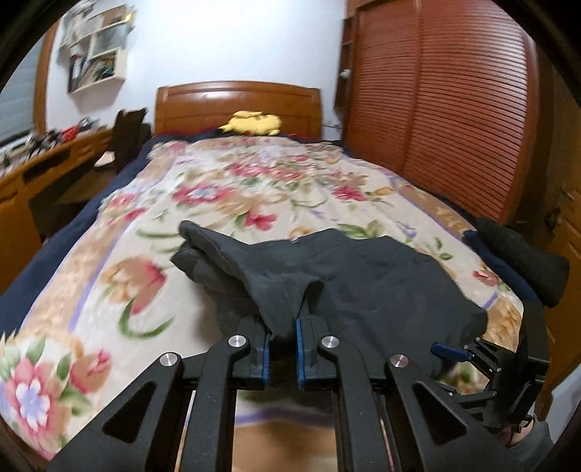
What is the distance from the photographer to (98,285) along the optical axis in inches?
12.04

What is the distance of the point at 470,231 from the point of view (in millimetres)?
510

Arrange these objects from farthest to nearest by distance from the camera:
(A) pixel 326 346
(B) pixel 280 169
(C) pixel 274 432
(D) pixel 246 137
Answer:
(D) pixel 246 137 → (B) pixel 280 169 → (C) pixel 274 432 → (A) pixel 326 346

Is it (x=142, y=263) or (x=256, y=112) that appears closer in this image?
(x=142, y=263)

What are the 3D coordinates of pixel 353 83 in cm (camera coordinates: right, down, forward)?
(52.9, -122.3, 132.4)

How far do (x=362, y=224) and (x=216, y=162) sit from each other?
769 mm

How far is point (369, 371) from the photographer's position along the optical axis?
0.064m

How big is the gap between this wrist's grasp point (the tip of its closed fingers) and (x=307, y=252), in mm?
263

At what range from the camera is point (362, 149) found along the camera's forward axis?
4.595 feet

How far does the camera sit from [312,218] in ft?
1.924

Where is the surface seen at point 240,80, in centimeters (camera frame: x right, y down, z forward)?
(-36.0, -132.8, 144.5)

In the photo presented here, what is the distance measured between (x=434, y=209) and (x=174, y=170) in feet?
3.505

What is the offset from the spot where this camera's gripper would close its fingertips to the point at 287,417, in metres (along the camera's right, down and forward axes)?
(0.003, 0.152, 0.057)

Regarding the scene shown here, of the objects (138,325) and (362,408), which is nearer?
(362,408)

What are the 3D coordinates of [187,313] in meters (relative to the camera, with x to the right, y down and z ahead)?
(-0.144, 0.103, 0.300)

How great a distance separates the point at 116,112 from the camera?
1259 millimetres

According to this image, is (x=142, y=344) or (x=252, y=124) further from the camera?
(x=252, y=124)

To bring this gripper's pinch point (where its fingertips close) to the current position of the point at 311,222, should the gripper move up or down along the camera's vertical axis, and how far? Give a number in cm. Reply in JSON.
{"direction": "up", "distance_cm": 9.0}

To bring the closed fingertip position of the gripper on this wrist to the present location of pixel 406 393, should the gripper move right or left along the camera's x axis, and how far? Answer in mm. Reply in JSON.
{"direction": "right", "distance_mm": 37}

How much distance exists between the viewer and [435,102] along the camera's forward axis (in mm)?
718

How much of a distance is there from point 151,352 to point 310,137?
1.931 m

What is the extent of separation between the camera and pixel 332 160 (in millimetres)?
1152

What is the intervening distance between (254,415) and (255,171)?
0.886 m

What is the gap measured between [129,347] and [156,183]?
70.1cm

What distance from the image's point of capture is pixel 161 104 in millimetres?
1338

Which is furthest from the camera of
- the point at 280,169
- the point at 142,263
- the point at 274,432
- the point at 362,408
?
the point at 280,169

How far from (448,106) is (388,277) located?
36.50 inches
